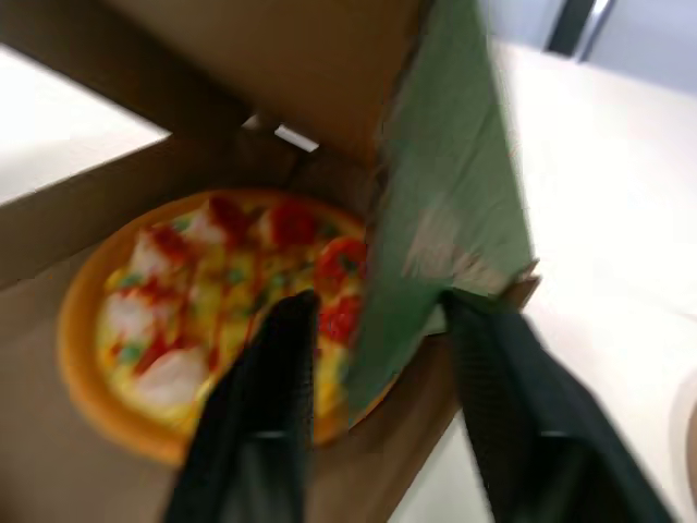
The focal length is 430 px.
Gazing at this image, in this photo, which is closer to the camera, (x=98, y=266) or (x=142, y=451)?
(x=142, y=451)

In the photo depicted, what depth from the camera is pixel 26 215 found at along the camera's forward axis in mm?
215

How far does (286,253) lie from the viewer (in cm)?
24.0

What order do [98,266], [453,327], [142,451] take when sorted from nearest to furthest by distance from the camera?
[453,327] → [142,451] → [98,266]

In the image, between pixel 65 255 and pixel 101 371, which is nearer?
pixel 101 371

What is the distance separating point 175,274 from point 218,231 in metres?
0.036

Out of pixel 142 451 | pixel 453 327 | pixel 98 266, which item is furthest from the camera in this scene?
pixel 98 266

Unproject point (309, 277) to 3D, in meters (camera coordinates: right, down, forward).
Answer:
(-0.022, 0.007, 0.231)

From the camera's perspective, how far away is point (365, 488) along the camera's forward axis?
165mm

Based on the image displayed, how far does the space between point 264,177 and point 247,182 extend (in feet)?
0.039

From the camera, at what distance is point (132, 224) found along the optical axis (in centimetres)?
24.1

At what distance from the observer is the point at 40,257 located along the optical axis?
229 millimetres

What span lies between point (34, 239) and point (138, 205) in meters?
0.059

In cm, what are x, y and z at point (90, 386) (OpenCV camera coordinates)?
(-10.9, 5.1, 17.7)

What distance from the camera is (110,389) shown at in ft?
0.587

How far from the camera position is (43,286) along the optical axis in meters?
0.226

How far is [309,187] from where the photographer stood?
0.967 ft

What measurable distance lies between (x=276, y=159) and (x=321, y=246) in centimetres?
9.4

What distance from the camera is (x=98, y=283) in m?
0.213

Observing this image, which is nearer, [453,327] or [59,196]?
[453,327]

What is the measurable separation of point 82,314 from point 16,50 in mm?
115

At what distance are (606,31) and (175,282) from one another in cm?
76.0

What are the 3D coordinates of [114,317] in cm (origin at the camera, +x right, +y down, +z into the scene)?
(-10.9, 2.5, 19.6)
